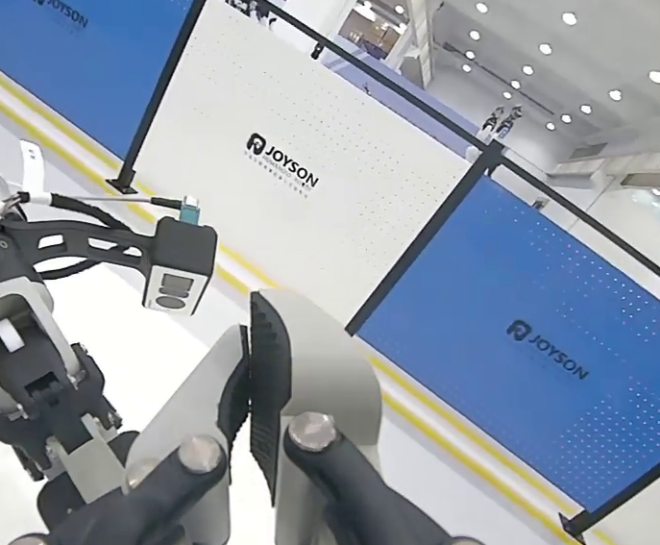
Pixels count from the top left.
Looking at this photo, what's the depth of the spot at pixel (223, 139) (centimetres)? 157 cm
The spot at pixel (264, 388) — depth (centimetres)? 10 cm
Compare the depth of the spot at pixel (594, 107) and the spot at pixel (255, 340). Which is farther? the spot at pixel (594, 107)
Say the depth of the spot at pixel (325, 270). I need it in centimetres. 162 cm
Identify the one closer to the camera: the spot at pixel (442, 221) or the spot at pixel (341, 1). the spot at pixel (442, 221)
